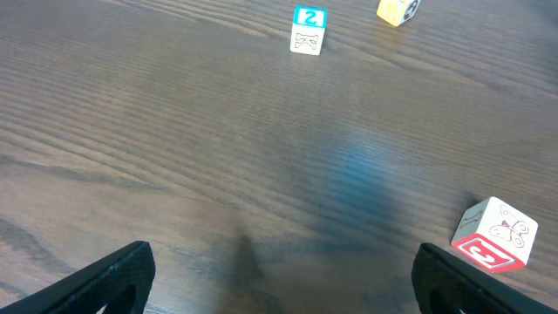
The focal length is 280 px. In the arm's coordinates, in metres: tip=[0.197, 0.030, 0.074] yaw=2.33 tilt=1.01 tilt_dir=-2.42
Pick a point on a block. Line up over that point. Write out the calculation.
Block: at (493, 239)
Going straight down, the gripper lands at: (269, 289)
Offset right in the image ≈ 0.128 m
Offset up in the image ≈ 0.025 m
Image right, in the arm's axes = (cos(yaw), sin(yaw)) = (cos(2.33), sin(2.33)) = (-0.688, 0.725)
Image up, in the arm's axes = (-sin(yaw), cos(yaw)) = (-0.725, -0.688)
Move = offset right · image right + offset up · image up = 0.128 · (-0.688, 0.725) + 0.025 · (-0.725, -0.688) = (-0.106, 0.076) m
New position = tip + move = (0.197, 0.030) + (-0.106, 0.076) = (0.091, 0.106) m
Distance to move = √((-0.106)² + 0.076²) = 0.130 m
Lined up already (within 0.02 m)? 0.130 ≥ 0.02, so no
